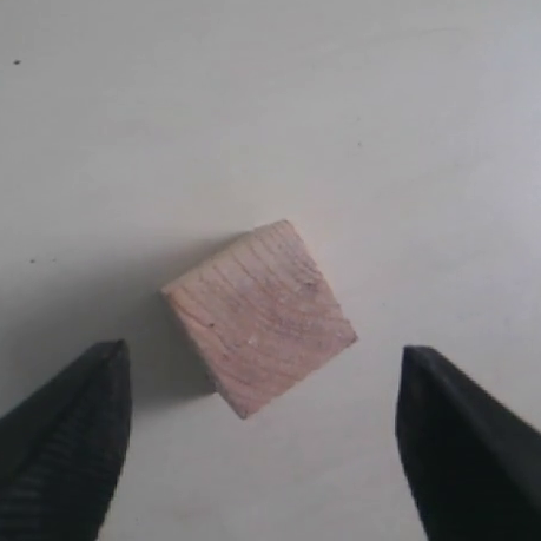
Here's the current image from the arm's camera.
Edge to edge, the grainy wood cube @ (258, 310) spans 3.9 centimetres.
